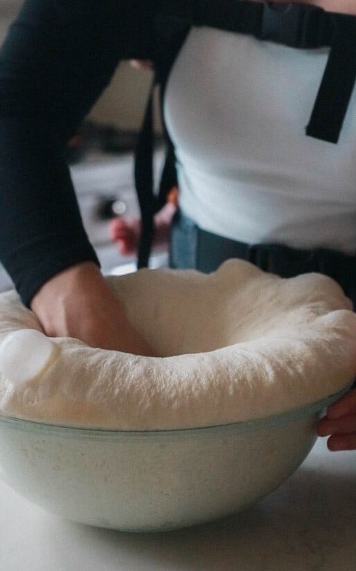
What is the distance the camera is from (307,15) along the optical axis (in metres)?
0.62

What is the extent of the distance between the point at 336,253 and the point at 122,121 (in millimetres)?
1819

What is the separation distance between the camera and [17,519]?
0.49 meters

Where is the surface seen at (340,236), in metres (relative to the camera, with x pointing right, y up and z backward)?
(0.15, 0.05, -0.70)

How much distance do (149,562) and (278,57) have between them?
45 cm

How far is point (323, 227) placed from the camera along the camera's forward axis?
0.70 meters

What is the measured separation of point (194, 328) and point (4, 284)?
134 centimetres

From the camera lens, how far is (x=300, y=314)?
0.53 metres

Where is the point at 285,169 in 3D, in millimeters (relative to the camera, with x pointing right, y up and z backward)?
(100, 109, -692)

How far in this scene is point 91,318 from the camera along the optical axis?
21.0 inches

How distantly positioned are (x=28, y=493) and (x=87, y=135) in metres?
1.78

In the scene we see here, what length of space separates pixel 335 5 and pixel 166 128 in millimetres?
197

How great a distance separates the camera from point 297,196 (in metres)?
0.70

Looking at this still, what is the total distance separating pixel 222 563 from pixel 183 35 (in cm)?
48

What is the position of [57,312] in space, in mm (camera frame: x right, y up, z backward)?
(-90, -20, -549)

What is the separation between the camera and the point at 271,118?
2.25 feet

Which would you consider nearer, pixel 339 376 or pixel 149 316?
pixel 339 376

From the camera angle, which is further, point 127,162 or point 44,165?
point 127,162

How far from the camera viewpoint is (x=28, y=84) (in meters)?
0.68

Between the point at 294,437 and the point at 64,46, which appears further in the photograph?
the point at 64,46

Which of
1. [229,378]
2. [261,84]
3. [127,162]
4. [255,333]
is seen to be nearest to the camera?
[229,378]

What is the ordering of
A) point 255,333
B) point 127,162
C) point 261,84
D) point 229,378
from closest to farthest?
1. point 229,378
2. point 255,333
3. point 261,84
4. point 127,162

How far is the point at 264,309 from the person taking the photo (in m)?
0.57
